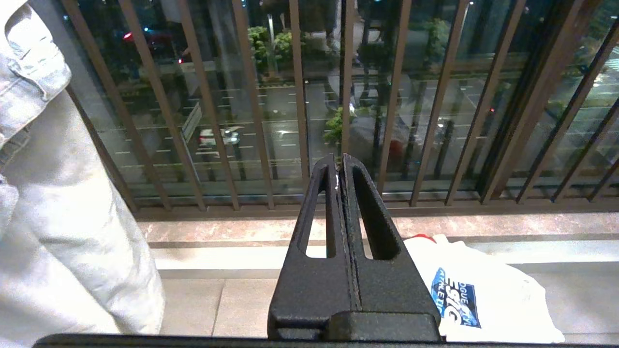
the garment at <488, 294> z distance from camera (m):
0.865
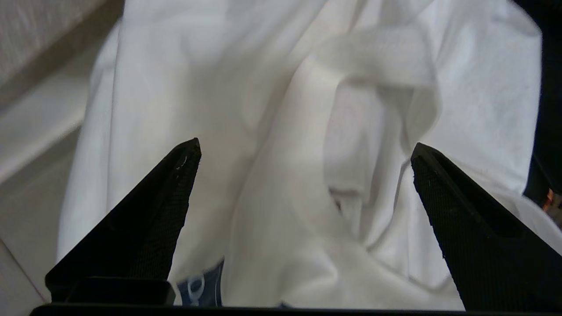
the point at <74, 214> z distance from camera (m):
0.188
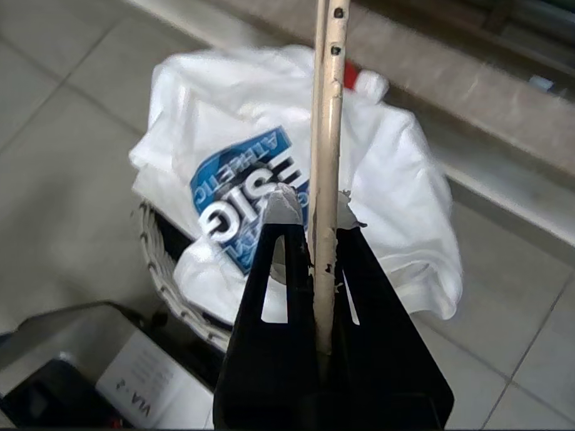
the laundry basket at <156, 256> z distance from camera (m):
0.517
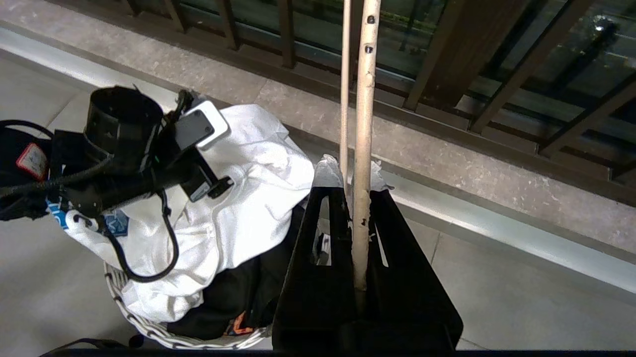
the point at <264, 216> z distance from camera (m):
0.510
